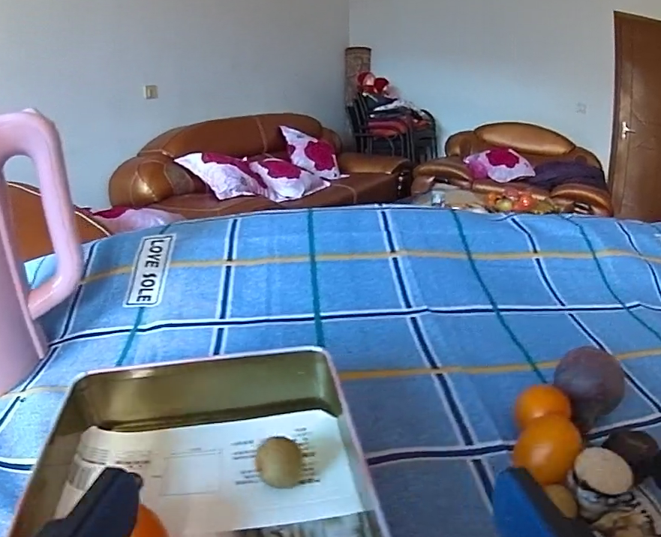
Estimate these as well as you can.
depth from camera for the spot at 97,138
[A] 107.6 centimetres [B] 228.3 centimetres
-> [B]
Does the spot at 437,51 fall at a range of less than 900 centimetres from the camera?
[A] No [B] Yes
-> [B]
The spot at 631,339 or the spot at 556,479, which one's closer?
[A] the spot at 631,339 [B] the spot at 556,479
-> [B]
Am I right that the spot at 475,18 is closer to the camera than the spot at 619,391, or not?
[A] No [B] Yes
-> [A]
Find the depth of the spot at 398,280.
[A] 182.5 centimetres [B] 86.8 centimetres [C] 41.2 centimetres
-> [C]
